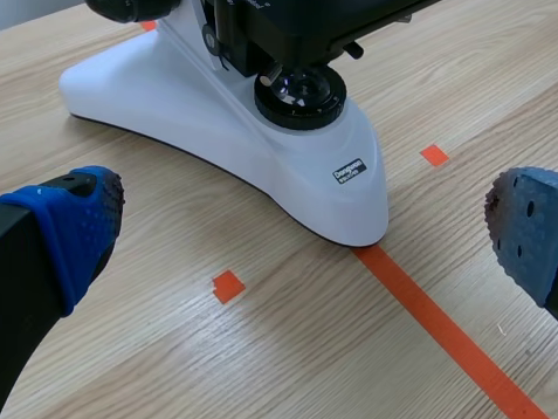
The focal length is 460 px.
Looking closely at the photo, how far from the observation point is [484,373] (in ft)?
0.98

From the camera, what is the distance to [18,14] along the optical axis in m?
1.27

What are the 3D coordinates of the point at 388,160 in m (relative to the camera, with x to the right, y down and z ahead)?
(0.095, -0.042, 0.399)

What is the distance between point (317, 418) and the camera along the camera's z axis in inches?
10.98

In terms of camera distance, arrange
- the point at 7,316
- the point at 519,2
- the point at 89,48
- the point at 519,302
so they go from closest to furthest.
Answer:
the point at 7,316 < the point at 519,302 < the point at 89,48 < the point at 519,2

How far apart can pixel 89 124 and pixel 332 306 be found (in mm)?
266

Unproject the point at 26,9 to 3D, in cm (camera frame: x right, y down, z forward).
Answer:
(-73.5, -58.1, 128.9)

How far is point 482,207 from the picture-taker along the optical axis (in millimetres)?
373

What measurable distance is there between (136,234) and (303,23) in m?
0.21

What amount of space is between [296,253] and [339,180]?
0.07m

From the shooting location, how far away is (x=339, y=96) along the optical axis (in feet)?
1.05

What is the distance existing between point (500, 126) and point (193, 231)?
29.9cm

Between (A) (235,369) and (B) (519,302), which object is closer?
(A) (235,369)

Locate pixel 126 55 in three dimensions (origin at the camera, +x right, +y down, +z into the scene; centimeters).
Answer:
(-12.9, -13.1, 38.3)

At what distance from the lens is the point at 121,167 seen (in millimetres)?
380

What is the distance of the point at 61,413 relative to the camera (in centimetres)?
27.2

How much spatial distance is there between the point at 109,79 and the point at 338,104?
193 millimetres

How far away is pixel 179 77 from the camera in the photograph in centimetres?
36.0

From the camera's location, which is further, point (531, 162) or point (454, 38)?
point (454, 38)

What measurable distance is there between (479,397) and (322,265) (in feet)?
0.42

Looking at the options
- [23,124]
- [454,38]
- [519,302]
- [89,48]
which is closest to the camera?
[519,302]

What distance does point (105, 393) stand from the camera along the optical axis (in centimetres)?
28.0
